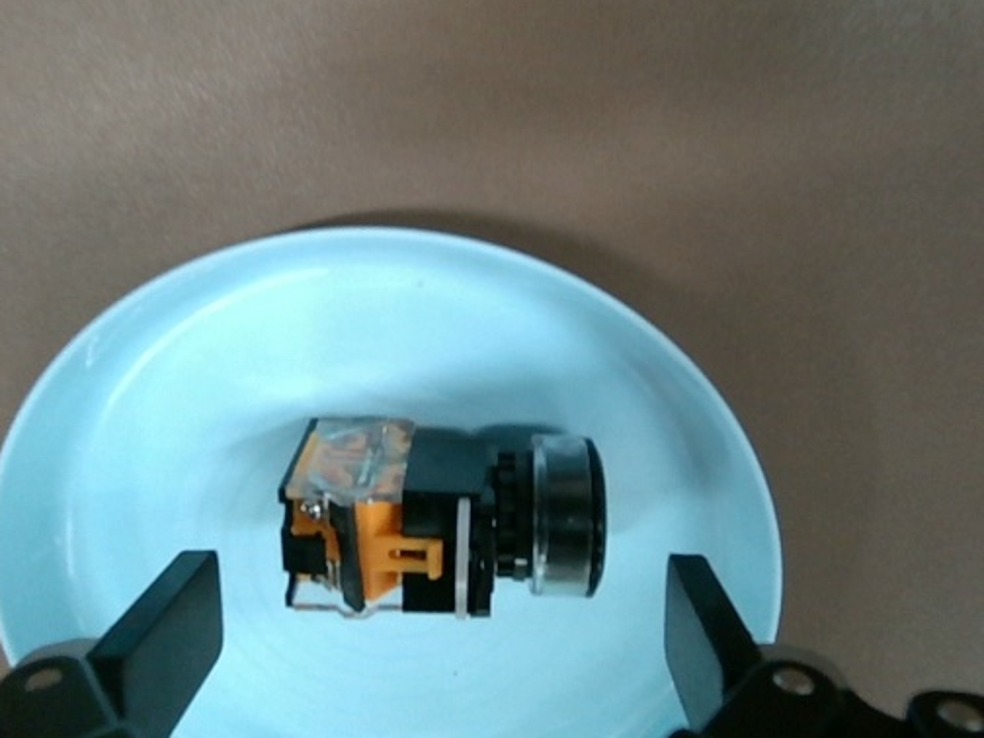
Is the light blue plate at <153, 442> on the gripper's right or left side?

left

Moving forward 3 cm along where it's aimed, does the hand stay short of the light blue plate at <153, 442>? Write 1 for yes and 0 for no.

0

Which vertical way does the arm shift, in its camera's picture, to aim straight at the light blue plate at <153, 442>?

up

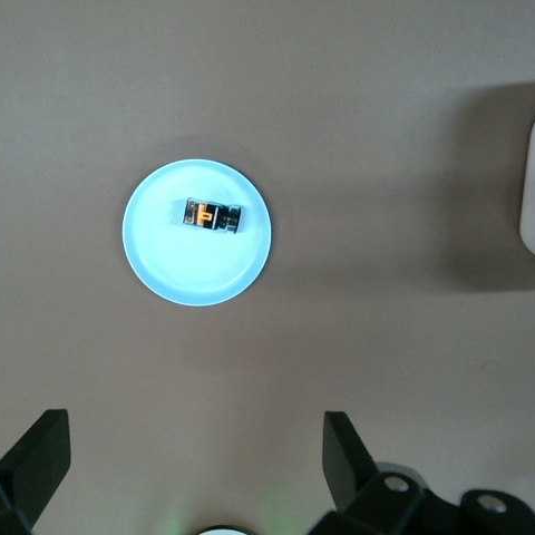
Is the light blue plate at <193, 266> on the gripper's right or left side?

left

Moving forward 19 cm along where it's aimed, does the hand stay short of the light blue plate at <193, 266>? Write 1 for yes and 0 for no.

1

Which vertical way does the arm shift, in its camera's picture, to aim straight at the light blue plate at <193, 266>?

up

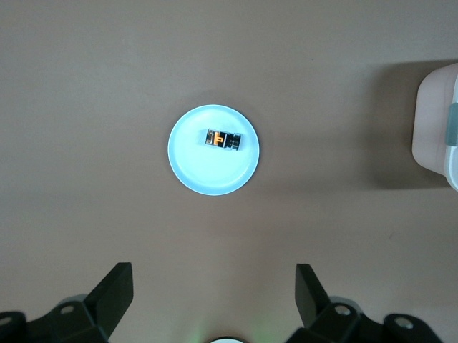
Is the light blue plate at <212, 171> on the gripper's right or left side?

left

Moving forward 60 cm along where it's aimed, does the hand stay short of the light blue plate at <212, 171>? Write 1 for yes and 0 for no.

0

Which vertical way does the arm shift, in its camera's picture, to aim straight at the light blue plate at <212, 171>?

up

